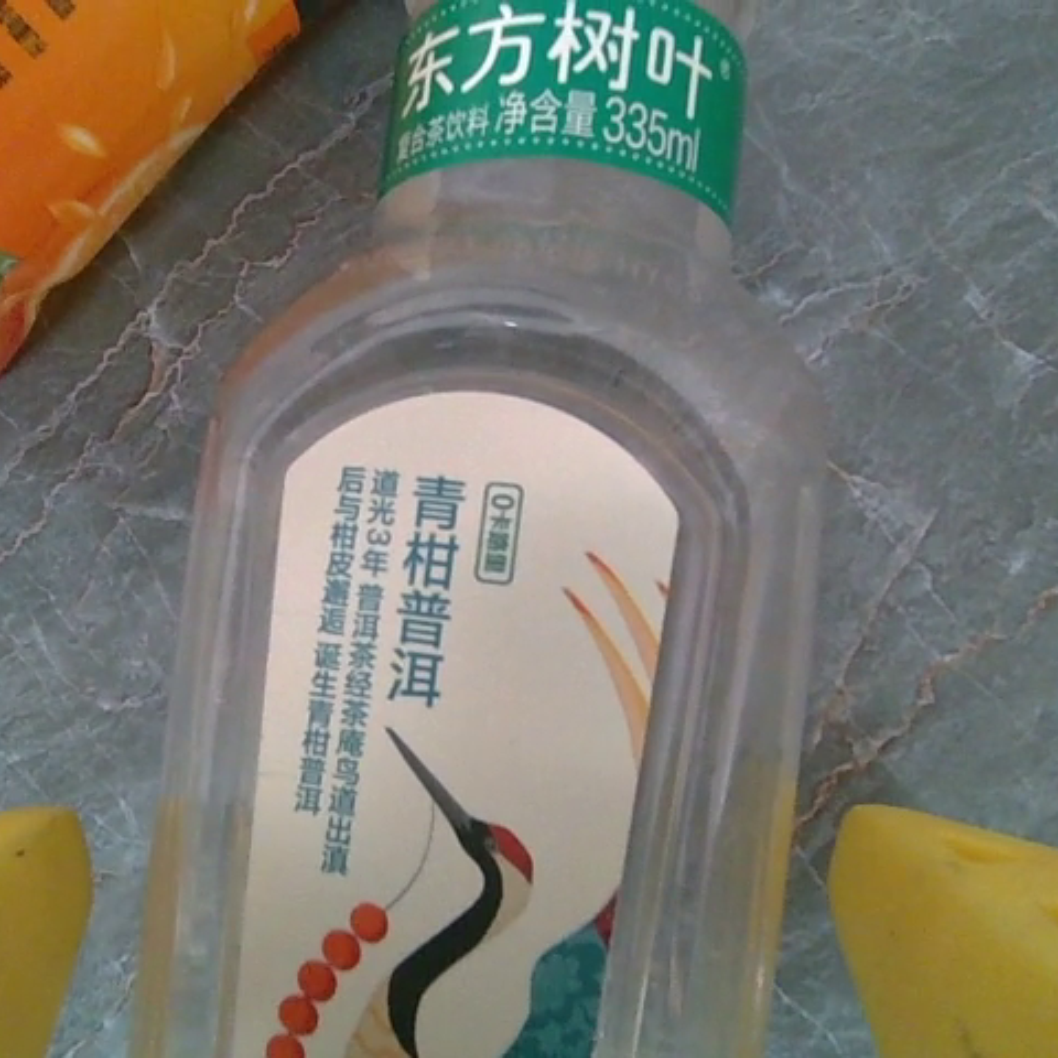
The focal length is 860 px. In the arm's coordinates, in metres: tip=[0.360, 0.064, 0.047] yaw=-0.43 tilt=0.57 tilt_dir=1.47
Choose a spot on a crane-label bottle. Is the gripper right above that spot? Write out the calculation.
Crane-label bottle: pixel (483, 732)
Going straight down, the gripper lands at: (459, 845)
Gap right in the picture ≈ 0.007 m
Gap up in the picture ≈ 0.015 m
Picture right, in the arm's axes = (cos(yaw), sin(yaw)) = (cos(-0.43), sin(-0.43)) = (0.909, -0.417)
Picture up, in the arm's axes = (-sin(yaw), cos(yaw)) = (0.417, 0.909)
Move = gap right * picture right + gap up * picture up = 0.007 * (0.909, -0.417) + 0.015 * (0.417, 0.909) = (0.013, 0.011) m
Target = tip + move = (0.360, 0.064) + (0.013, 0.011) = (0.373, 0.075) m
Length of the move = sqrt(0.013^2 + 0.011^2) = 0.017 m
Lined up (within 0.02 m)? 0.017 < 0.02, so yes
